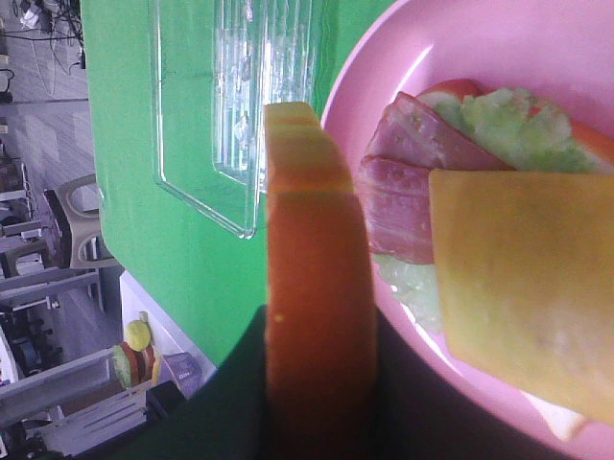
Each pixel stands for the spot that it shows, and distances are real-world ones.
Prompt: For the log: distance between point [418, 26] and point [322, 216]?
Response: About 16.3 cm.

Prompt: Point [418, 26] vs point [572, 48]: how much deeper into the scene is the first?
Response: About 3.4 cm.

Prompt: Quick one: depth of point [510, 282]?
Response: About 18.0 cm.

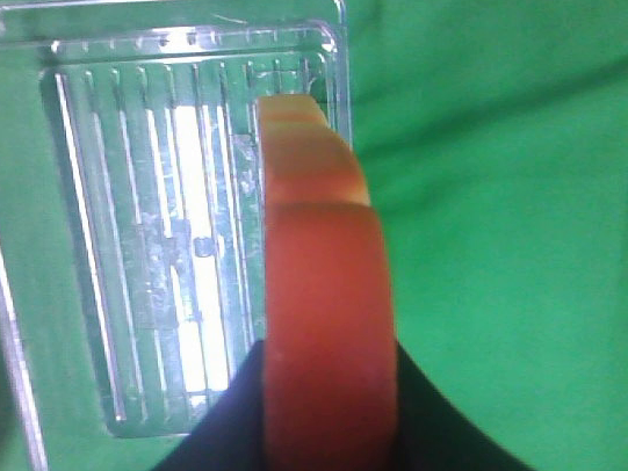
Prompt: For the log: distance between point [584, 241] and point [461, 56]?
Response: About 9.4 cm.

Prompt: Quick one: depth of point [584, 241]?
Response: About 24.7 cm.

